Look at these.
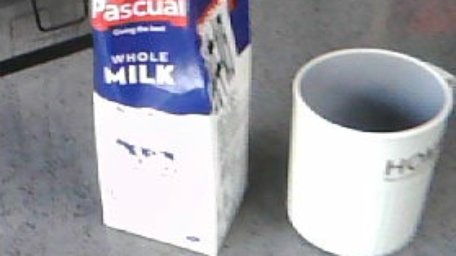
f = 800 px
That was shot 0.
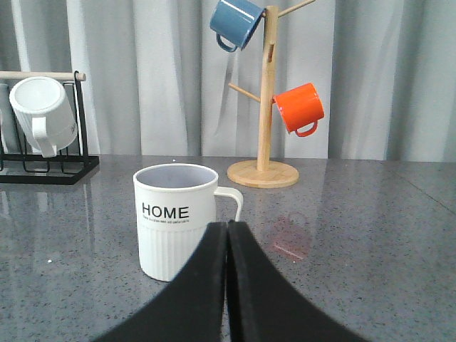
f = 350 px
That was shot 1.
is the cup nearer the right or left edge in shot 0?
right
